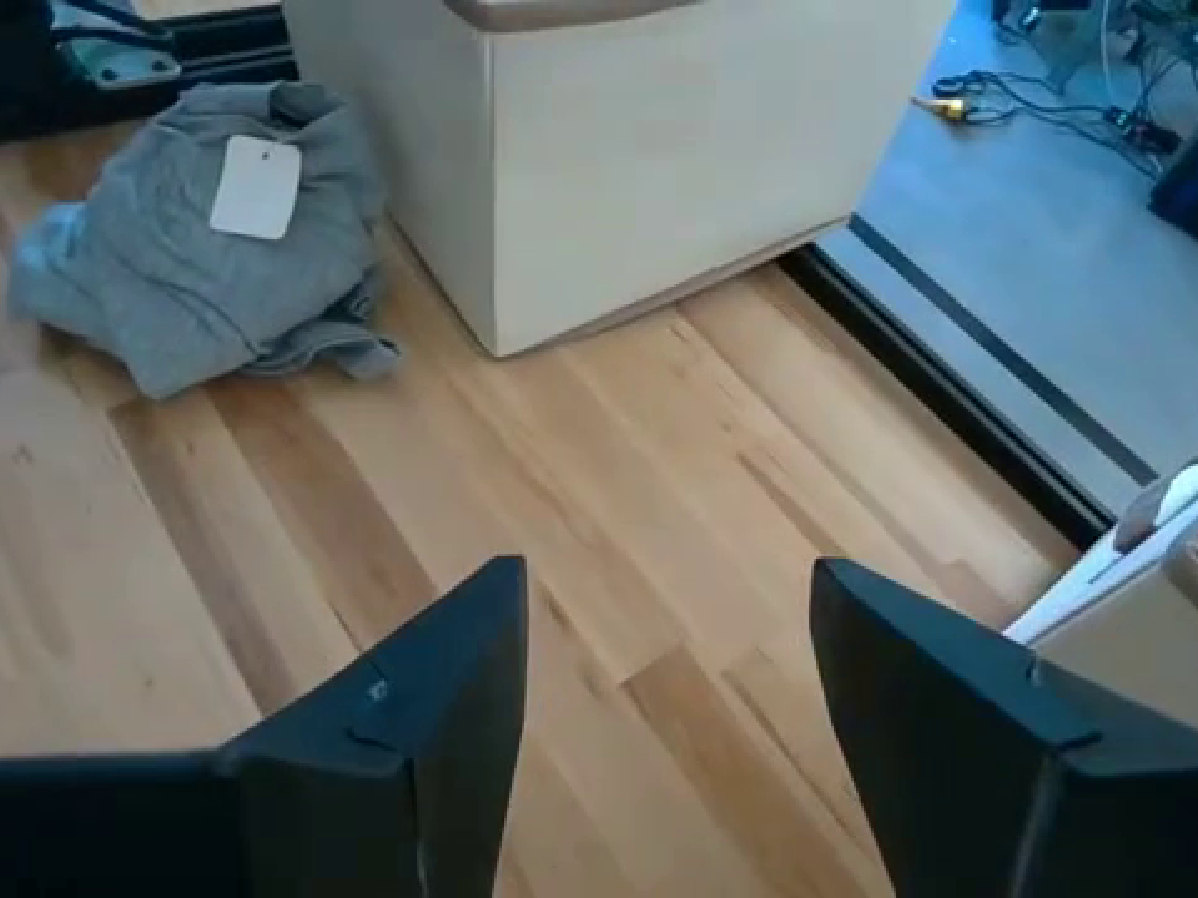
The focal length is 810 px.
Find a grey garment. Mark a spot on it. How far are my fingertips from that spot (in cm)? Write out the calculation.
Where the fingertips would meet: pixel (691, 587), depth ≈ 10.9 cm
Grey garment: pixel (200, 300), depth ≈ 37.2 cm
Forward = object depth - fingertip depth = 37.2 - 10.9 = 26.3 cm
Right of the fingertips ≈ -20.1 cm
Down from the fingertips ≈ -8.7 cm
Distance = √(forward² + right² + down²) = √(26.3² + (-20.1)² + (-8.7)²) = 34.2 cm
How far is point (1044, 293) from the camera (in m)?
2.008
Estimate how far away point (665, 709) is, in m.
0.357
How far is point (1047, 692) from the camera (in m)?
0.068
